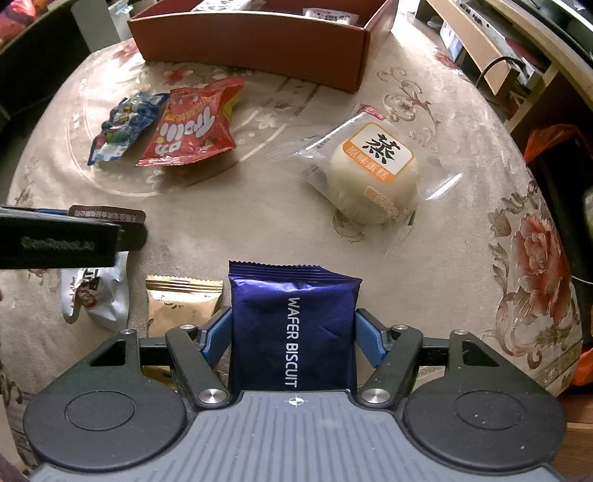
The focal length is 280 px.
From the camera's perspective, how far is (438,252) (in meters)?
0.17

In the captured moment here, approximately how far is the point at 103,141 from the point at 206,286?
177 millimetres

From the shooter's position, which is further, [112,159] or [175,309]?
[112,159]

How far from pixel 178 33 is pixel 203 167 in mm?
171

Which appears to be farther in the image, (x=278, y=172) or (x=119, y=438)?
(x=278, y=172)

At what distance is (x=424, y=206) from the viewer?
17.6 cm

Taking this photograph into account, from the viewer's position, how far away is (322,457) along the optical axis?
0.127ft

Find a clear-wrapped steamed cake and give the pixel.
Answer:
[374,174]

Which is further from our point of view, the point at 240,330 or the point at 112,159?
the point at 112,159

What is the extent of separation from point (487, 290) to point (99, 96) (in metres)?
0.43

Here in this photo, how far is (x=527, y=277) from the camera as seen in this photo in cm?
15.8

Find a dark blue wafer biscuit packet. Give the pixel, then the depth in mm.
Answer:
(293, 319), 123 mm

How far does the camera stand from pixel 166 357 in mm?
83

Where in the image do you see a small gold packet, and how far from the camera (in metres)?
(178, 304), 0.151 metres

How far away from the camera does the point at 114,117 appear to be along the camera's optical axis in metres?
0.20

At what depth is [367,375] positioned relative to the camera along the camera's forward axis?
0.13 m

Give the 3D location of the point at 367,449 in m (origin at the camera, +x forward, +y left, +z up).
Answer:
(0.040, -0.013, -0.037)

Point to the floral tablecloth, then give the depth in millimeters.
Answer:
(259, 230), 172 millimeters

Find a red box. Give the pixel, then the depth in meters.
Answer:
(252, 37), 0.188 meters

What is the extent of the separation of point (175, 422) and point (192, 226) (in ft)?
0.48

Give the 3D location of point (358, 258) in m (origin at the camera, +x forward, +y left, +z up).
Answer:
(0.165, -0.038, -0.005)

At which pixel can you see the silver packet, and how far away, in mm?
(100, 297), 142 mm

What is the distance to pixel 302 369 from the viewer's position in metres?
0.12
